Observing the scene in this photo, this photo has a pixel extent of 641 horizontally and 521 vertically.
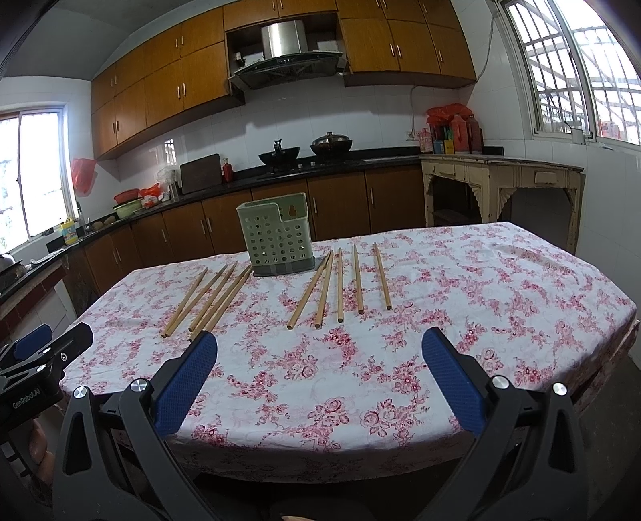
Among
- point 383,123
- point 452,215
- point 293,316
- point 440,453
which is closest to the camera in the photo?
point 440,453

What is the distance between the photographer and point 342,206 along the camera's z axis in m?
1.590

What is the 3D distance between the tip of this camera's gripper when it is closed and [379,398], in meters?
0.129

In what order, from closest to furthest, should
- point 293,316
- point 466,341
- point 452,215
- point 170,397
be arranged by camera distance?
1. point 170,397
2. point 466,341
3. point 293,316
4. point 452,215

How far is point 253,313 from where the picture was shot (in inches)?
14.37

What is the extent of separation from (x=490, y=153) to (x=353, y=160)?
117.5 cm

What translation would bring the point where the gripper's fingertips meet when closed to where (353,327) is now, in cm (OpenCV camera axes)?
(4.1, 4.8, 17.5)

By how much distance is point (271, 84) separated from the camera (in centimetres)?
168.1

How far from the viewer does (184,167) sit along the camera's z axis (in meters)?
1.918

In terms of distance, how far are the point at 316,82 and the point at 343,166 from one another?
94.7 cm

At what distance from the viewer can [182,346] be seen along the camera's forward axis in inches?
11.85

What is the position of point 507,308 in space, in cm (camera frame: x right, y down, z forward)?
(26.1, 6.7, 26.8)

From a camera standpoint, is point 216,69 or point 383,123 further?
point 383,123

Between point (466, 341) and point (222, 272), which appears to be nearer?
point (466, 341)

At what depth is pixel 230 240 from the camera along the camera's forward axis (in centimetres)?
166.2

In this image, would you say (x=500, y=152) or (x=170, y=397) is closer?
(x=170, y=397)

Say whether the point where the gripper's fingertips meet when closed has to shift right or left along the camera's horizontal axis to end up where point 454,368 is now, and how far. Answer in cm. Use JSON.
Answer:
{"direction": "right", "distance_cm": 4.9}

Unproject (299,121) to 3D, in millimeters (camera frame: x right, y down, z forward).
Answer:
(-179, -1174, 1855)

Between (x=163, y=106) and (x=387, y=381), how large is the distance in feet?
7.427

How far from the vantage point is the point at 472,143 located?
1.571 metres

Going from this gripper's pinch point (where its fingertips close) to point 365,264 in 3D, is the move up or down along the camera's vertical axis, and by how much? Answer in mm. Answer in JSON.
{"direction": "up", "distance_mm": 29}

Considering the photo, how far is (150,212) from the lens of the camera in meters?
1.563

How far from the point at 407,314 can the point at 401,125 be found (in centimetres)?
207.8

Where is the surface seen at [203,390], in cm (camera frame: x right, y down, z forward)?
(-13.0, 14.5, 22.7)

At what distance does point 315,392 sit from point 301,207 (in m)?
0.359

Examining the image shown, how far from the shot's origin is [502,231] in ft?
1.741

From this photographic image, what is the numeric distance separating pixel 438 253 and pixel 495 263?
0.408 ft
